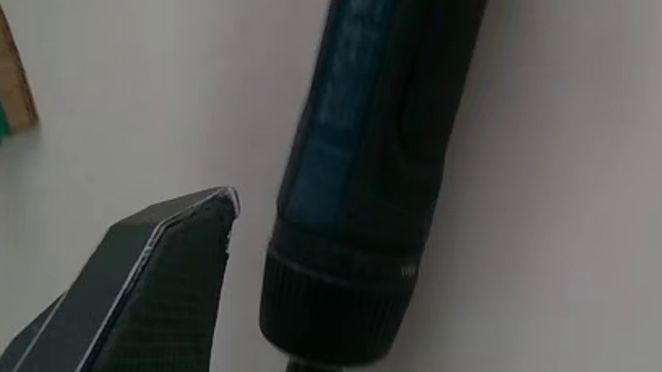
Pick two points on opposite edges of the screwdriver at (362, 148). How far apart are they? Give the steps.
True size ≈ 3.3 cm
Edge pixels: (298, 131), (442, 169)
Apparent size = √((442 - 298)² + (169 - 131)²) = 149 px
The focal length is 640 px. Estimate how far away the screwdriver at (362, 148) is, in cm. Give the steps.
Depth = focal length · true size / apparent size = 640 · 3.3 / 149 = 14.2 cm
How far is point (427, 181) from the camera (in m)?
0.143
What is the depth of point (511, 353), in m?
0.168
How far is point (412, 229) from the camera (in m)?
0.145
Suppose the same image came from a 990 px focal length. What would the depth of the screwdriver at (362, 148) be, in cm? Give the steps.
Depth = focal length · true size / apparent size = 990 · 3.3 / 149 = 21.9 cm
